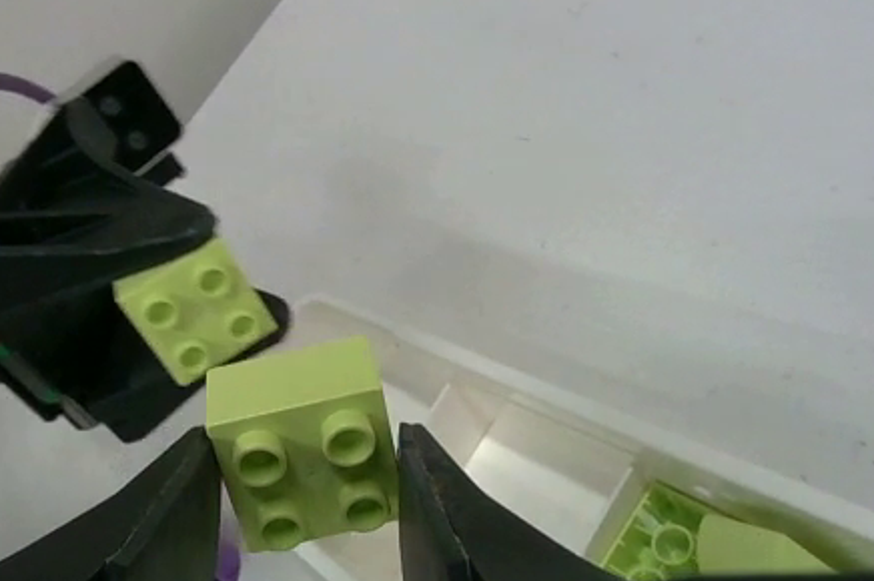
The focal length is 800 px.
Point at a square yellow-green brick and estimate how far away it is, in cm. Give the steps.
Position in the image: (297, 419)
Edges: (281, 353), (324, 535)
Size in pixels = √((324 - 281)² + (535 - 353)²) = 187 px
True size ≈ 3.5 cm
Distance from the camera = focal length × true size / size in pixels = 800 × 3.5 / 187 = 15.0 cm
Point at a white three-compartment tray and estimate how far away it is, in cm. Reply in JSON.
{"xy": [568, 463], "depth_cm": 31.0}
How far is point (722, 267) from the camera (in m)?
0.320
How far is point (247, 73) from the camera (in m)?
0.718
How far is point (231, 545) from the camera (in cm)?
41.3
